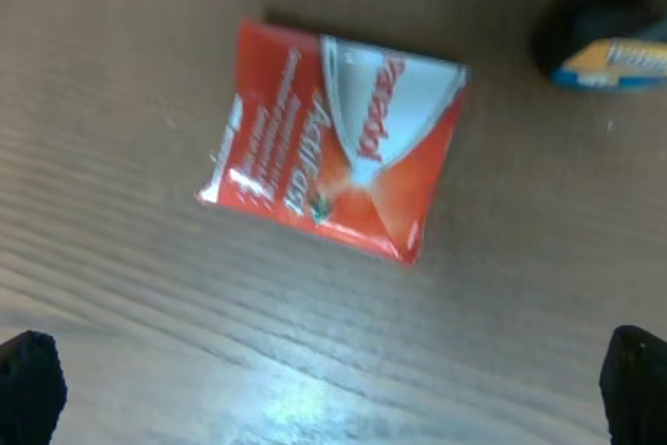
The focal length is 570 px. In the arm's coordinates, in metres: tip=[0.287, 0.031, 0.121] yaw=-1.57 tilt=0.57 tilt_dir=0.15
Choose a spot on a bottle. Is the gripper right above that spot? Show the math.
Bottle: pixel (655, 7)
Spot straight below the gripper: (346, 278)
Gap right in the image ≈ 0.083 m
Gap up in the image ≈ 0.079 m
Image right, in the arm's axes = (cos(yaw), sin(yaw)) = (cos(-1.57), sin(-1.57)) = (0.001, -1.000)
Image up, in the arm's axes = (-sin(yaw), cos(yaw)) = (1.000, 0.001)
Move = gap right · image right + gap up · image up = 0.083 · (0.001, -1.000) + 0.079 · (1.000, 0.001) = (0.079, -0.083) m
New position = tip + move = (0.287, 0.031) + (0.079, -0.083) = (0.366, -0.052) m
Length of the move = √(0.079² + (-0.083)²) = 0.115 m
Lined up (within 0.02 m)? 0.115 ≥ 0.02, so no
